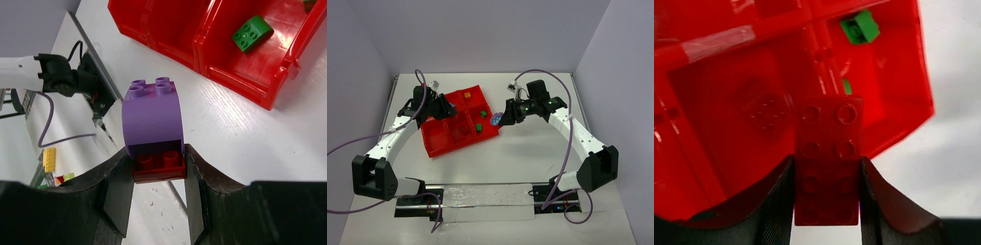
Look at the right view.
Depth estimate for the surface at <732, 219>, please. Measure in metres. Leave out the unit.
0.072
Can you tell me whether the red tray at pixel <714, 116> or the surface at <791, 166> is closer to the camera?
surface at <791, 166>
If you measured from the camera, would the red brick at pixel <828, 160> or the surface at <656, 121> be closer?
red brick at pixel <828, 160>
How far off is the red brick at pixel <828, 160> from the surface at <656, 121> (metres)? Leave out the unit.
0.113
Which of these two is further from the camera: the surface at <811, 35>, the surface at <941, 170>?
surface at <941, 170>
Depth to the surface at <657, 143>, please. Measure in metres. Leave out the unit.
0.186
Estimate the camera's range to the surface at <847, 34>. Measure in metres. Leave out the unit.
0.326
